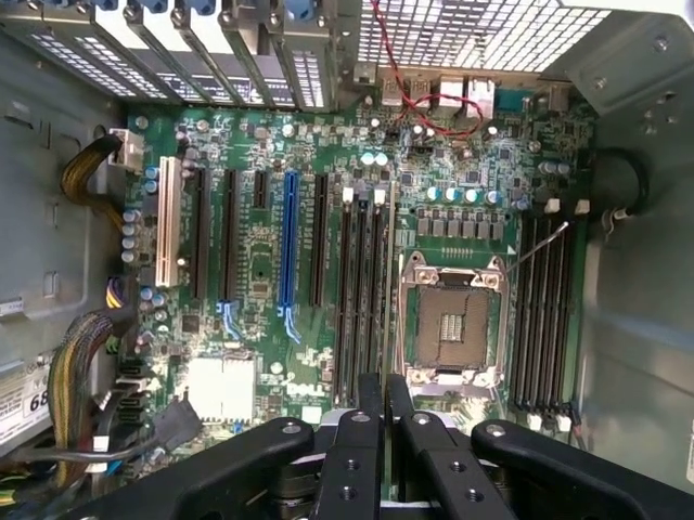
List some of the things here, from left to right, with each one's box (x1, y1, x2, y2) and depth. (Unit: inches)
- multicolored cable bundle: [48, 312, 113, 489]; 8.4 in
- multicolored cable bundle: [61, 134, 124, 231]; 8.8 in
- black cable connector: [100, 304, 138, 338]; 9.1 in
- multicolored cable bundle: [106, 277, 125, 309]; 10.1 in
- green motherboard: [119, 90, 593, 456]; 11.5 in
- black cable connector: [152, 400, 203, 452]; 9.5 in
- red wire: [370, 0, 484, 138]; 10.6 in

